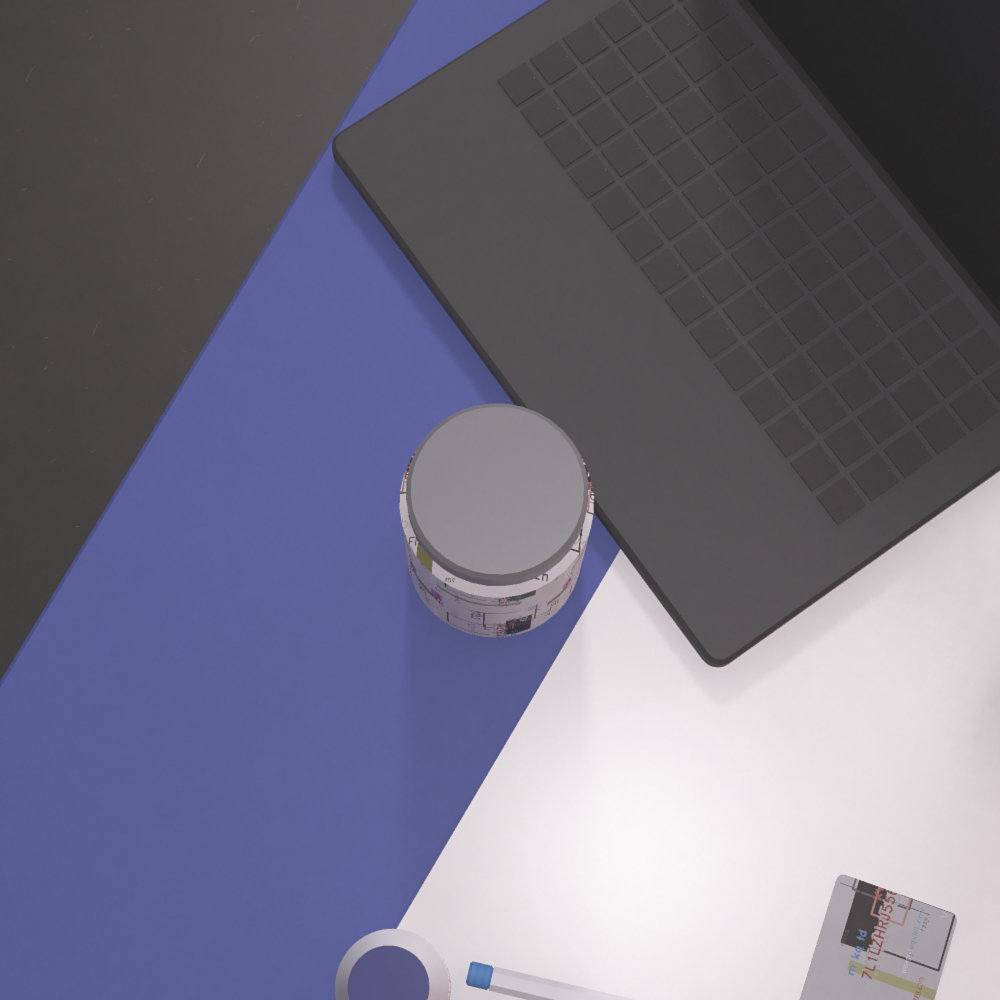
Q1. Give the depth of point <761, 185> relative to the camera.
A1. That's 897 millimeters.

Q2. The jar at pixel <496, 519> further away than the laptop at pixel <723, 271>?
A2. No.

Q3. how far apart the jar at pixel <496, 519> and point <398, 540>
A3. Somewhere around 125 millimeters.

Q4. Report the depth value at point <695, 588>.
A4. That's 850 millimeters.

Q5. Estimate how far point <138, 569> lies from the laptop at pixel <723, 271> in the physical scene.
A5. ~298 millimeters

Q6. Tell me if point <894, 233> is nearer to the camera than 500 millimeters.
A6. No.

